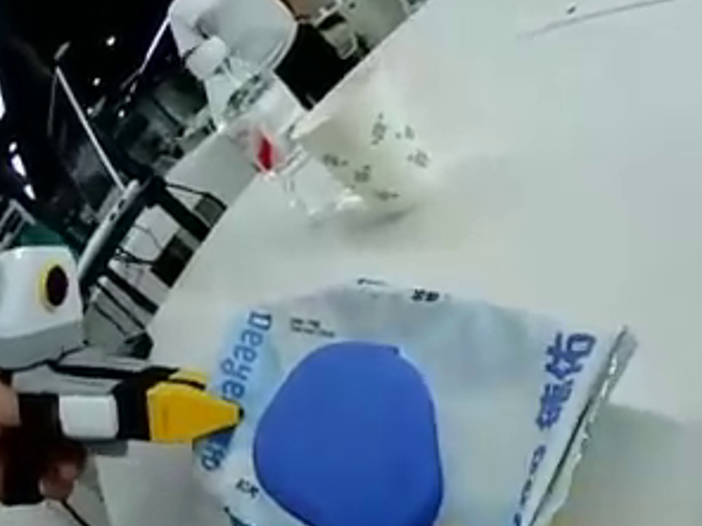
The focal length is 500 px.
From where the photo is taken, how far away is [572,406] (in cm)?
12.4

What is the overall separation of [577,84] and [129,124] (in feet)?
18.965

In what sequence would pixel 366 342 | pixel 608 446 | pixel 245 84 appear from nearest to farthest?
pixel 608 446 → pixel 366 342 → pixel 245 84

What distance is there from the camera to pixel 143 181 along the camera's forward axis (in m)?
0.783

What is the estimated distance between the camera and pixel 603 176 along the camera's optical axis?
0.219 metres

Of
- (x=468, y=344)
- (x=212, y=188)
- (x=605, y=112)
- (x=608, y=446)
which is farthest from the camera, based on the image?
(x=212, y=188)

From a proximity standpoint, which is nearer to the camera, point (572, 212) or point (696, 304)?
point (696, 304)

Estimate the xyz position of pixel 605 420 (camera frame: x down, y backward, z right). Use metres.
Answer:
(0.051, -0.141, 0.081)

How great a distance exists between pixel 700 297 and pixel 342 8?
4256 millimetres

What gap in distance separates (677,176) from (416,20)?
0.818m

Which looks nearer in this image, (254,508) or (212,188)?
(254,508)

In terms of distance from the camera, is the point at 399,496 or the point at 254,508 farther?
the point at 254,508

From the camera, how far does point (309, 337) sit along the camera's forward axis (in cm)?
23.2

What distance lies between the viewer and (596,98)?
0.891ft

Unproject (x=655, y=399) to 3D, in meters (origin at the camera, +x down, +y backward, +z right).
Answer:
(0.043, -0.132, 0.094)

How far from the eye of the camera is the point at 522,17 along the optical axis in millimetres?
483

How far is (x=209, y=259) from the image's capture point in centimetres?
64.5

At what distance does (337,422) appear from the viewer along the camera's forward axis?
18.7cm

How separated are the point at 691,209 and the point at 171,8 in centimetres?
201.7

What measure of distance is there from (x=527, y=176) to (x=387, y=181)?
91mm

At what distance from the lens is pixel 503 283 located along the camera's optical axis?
22.0 cm

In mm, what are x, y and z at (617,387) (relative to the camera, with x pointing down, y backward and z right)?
(41, -145, 87)

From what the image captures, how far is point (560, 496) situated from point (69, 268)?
287 mm
